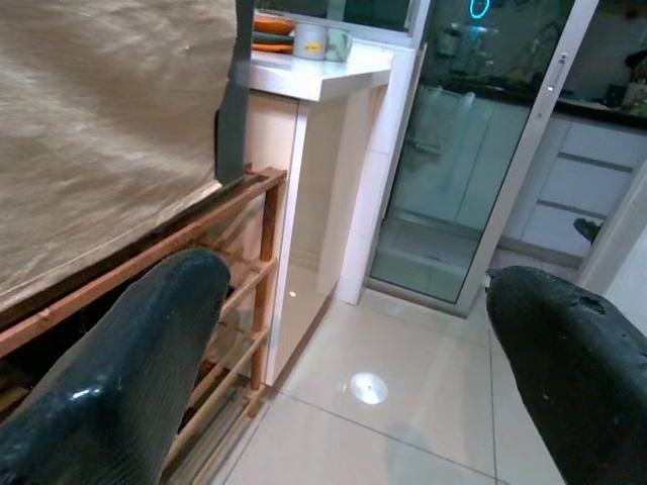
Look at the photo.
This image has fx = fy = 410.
**Is the point at [529, 300] nearer the camera than the point at [56, 65], or is it the reverse?**
the point at [529, 300]

**What's the depth to the point at [171, 162] in centimetres?**
43.2 centimetres

**Depth check: which is nearer the camera, the point at [599, 323] or the point at [144, 215]?**
the point at [599, 323]

**the depth at the point at [11, 81] in centimetres?**
26.6 centimetres

**How far does the point at [570, 458] lie from the point of view of this shot in centimetres?**
7.5 centimetres

**Tell me how far it is between the point at [570, 458] and the point at [144, 215]. (in centimetres)**
41.1 centimetres

